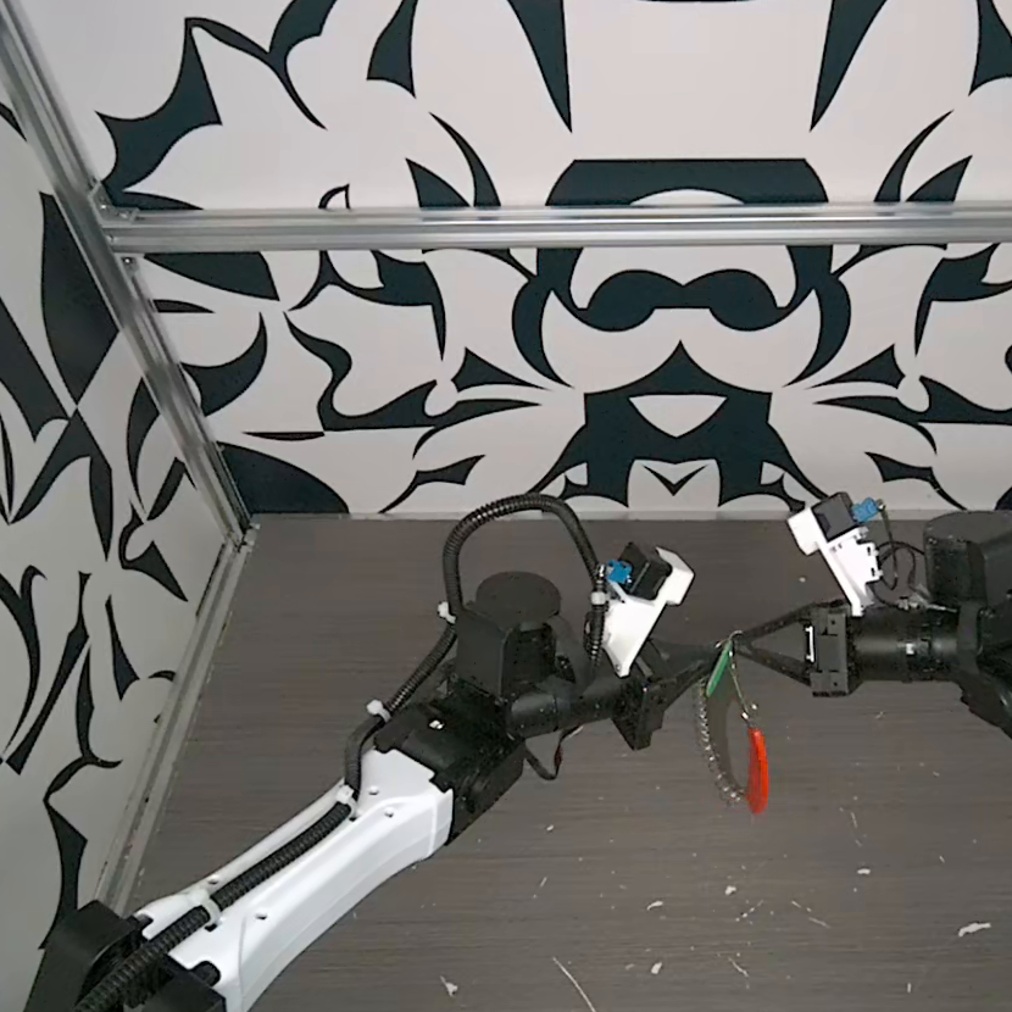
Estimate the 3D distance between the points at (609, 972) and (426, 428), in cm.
69.7
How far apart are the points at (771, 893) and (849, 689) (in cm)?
33.0
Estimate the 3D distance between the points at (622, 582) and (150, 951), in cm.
35.9
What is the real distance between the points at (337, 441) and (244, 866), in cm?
81.8
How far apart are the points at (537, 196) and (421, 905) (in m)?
0.723
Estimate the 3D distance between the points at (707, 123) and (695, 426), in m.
0.372
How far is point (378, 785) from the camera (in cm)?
55.2
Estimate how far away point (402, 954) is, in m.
0.870
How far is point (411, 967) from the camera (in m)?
0.874
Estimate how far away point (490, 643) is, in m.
0.586
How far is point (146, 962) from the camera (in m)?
0.417
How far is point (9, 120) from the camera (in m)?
0.849
